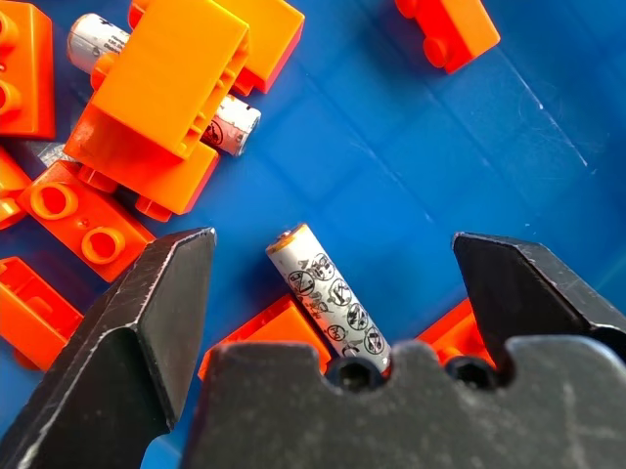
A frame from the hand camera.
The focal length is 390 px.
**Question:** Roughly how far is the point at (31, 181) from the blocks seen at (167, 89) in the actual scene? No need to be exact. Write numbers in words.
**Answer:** Five centimetres.

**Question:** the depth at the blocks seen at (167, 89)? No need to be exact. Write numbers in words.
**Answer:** Eight centimetres.

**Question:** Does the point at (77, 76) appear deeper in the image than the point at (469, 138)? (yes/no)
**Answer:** No.

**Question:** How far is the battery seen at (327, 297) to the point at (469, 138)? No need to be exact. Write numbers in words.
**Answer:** Seven centimetres.

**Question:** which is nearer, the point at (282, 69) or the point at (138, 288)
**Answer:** The point at (138, 288).

